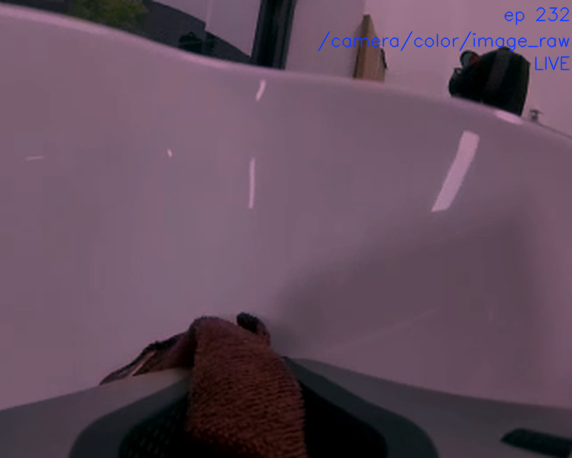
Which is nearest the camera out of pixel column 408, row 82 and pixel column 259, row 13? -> Pixel column 259, row 13 is in front.
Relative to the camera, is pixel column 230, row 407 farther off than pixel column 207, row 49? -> no
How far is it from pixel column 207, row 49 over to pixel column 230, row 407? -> Roughly 853 mm.
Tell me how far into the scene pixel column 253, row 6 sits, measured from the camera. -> I'd say 748 mm.
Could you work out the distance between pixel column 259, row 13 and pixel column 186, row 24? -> Best guess: 349 mm.
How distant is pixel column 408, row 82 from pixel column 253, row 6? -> roughly 912 mm
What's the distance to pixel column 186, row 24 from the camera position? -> Close to 570 mm.
